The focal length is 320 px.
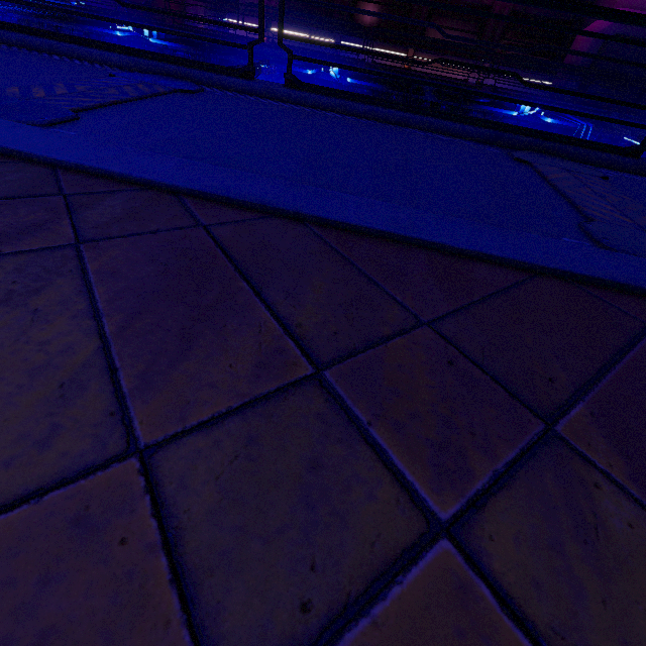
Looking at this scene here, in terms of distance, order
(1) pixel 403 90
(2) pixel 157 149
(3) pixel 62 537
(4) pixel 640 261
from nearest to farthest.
1. (3) pixel 62 537
2. (4) pixel 640 261
3. (2) pixel 157 149
4. (1) pixel 403 90

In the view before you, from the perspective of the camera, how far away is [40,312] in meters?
0.89

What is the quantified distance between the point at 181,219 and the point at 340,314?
2.76 ft

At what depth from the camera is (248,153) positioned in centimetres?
252

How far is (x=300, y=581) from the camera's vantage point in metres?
0.54

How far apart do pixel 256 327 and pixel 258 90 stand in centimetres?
474

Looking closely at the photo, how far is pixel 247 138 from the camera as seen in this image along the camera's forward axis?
2828 millimetres

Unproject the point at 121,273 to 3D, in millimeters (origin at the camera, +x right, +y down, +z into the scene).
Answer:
(-661, -164, 1060)

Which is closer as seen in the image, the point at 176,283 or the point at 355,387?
the point at 355,387

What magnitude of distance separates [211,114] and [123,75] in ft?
5.85

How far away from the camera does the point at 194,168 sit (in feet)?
5.70

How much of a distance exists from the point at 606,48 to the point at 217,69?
813 inches

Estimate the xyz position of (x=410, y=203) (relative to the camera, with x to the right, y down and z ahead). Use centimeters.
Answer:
(60, -83, 223)

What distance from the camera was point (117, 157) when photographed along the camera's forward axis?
1685mm

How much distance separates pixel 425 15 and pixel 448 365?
29.3m

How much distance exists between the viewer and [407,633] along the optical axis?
509 mm

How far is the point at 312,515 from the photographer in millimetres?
613

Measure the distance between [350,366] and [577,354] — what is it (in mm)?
805

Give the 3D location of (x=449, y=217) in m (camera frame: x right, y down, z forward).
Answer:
(0.68, -0.57, 1.74)

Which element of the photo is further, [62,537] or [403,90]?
[403,90]

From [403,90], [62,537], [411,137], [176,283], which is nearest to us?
[62,537]

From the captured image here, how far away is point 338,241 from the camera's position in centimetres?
144

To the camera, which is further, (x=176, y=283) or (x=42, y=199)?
(x=42, y=199)
